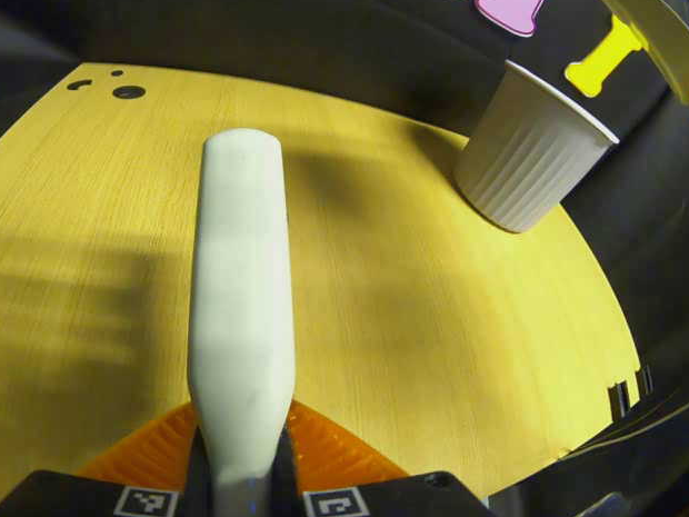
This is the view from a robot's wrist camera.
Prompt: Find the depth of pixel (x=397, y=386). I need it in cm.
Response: Approx. 29.3 centimetres

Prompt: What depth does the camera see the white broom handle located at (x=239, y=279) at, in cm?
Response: Approx. 11.3 centimetres

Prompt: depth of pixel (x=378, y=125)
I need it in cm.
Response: Approx. 61.3 centimetres

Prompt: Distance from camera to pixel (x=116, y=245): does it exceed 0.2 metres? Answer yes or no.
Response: Yes

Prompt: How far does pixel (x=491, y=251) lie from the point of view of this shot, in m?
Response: Approx. 0.484 metres

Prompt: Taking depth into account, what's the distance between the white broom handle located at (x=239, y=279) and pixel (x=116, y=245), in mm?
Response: Approx. 222 millimetres

